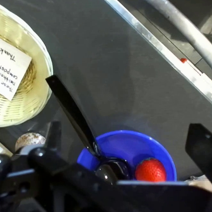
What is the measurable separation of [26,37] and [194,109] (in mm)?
258

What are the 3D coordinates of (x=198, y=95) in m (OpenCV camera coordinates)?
(0.131, -0.014, 0.352)

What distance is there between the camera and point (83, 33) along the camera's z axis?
1.107ft

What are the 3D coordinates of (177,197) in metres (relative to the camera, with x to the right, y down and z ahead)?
(0.026, 0.034, 0.090)

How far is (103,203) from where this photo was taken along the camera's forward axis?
7.6 centimetres

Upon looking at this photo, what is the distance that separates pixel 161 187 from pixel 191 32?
375 millimetres

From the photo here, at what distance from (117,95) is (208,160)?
0.228 meters

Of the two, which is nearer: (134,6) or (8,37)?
(8,37)

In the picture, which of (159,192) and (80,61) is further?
(80,61)

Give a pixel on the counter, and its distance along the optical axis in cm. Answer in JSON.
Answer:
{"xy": [107, 71], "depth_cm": 35.0}

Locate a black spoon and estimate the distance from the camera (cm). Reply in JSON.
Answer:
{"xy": [79, 126], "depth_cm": 31.9}

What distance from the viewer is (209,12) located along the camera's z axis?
1.159 m

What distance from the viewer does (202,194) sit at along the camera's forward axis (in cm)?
9.2

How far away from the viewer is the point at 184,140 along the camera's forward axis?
14.57 inches

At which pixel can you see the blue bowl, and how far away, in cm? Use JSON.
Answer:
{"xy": [133, 142], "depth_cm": 34.7}

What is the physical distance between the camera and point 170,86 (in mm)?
351

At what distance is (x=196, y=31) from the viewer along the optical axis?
1.350 ft

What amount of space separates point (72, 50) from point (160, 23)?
936 mm

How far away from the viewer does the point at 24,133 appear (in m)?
0.385

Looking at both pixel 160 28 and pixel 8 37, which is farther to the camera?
pixel 160 28

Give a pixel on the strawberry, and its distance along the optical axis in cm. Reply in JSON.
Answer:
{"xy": [151, 169], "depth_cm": 34.5}
